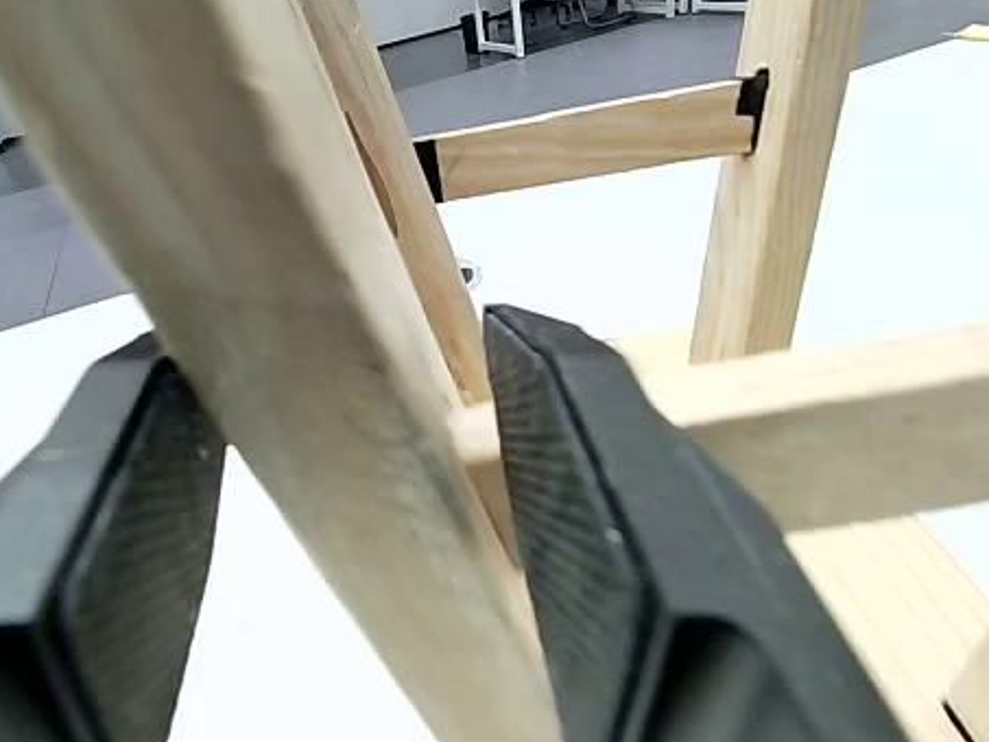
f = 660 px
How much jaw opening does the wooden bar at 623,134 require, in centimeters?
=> 2.3 cm
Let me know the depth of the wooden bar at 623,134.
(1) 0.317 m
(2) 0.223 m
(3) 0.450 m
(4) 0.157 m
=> (2) 0.223 m
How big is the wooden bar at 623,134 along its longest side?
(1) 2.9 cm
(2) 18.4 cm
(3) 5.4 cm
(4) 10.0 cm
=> (4) 10.0 cm
